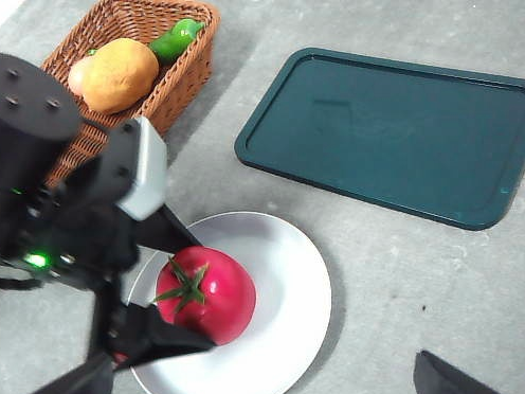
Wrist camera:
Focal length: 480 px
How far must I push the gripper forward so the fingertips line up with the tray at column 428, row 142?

34 cm in the pointing direction.

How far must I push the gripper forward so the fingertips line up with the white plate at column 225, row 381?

22 cm in the pointing direction.

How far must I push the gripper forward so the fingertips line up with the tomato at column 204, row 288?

21 cm in the pointing direction.

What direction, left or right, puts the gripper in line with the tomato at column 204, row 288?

left

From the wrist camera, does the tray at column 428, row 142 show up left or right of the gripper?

My answer: right.

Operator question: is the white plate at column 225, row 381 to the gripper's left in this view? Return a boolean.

True

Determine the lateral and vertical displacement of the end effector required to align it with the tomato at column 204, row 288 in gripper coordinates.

To center the tomato at column 204, row 288 on the tool axis, the gripper moves 4 cm left and 8 cm down.

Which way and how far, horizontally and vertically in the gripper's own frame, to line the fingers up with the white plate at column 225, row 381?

The gripper should go 3 cm left and 16 cm down.

